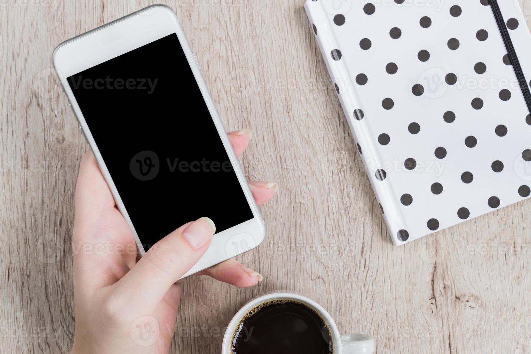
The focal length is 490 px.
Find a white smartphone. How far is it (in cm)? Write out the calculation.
Pixel: (157, 132)
Endpoints: (100, 28), (227, 257)
Apparent span = √((227 − 100)² + (257 − 28)²) = 262 px
Real span ≈ 13.8 cm
Depth = focal length × real span ÷ apparent span = 490 × 13.8 ÷ 262 = 25.8 cm
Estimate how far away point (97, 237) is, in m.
0.263
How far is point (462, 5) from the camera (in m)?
0.287
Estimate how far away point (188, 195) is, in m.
0.259
